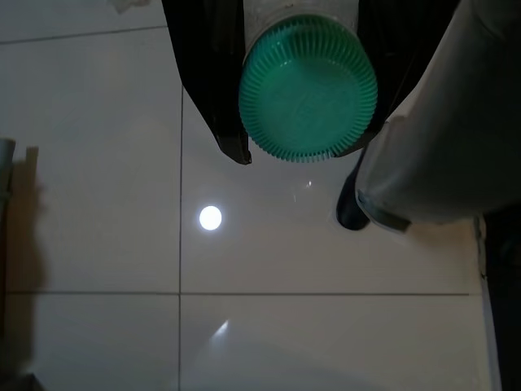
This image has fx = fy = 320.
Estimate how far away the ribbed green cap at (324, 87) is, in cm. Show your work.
Actual size ≈ 3.0 cm
Endpoints: (239, 87), (377, 87)
Size in the image = 377 - 239 = 138 px
Distance from the camera = focal length × actual size / size in the image = 320 × 3.0 / 138 = 7.0 cm
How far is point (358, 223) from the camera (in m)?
0.523
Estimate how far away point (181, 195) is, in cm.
59.2
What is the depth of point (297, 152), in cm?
7.8
